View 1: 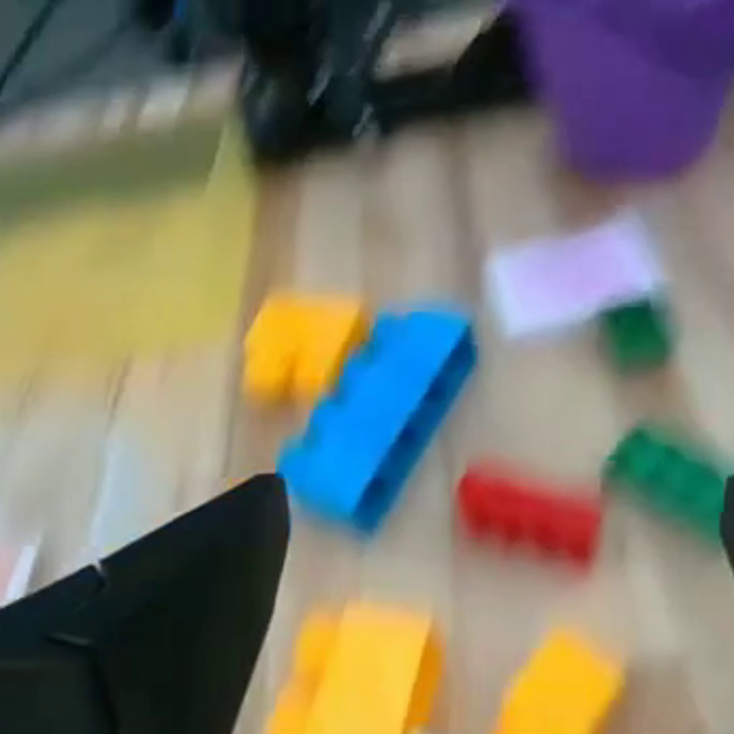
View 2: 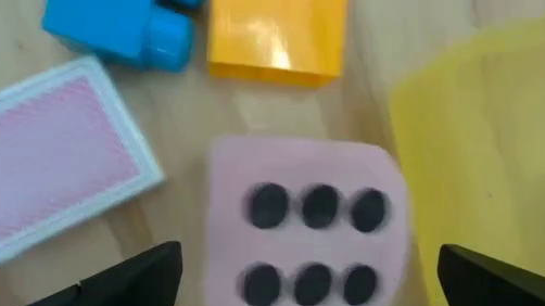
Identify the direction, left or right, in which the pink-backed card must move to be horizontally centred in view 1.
left
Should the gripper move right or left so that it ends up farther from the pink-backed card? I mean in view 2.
right
